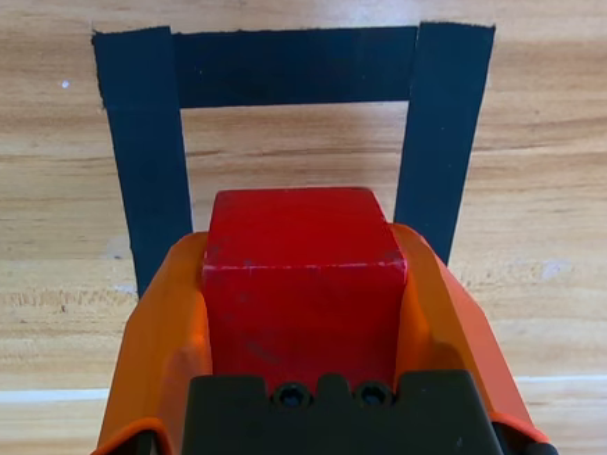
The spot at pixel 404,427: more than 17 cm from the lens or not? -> No
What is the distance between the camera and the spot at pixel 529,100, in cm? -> It's roughly 15 cm from the lens.
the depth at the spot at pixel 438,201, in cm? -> Maybe 17 cm.
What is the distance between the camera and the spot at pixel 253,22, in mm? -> 136 mm or so.
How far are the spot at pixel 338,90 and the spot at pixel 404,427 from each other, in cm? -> Estimated: 10 cm.
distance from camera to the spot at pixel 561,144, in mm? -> The depth is 162 mm.
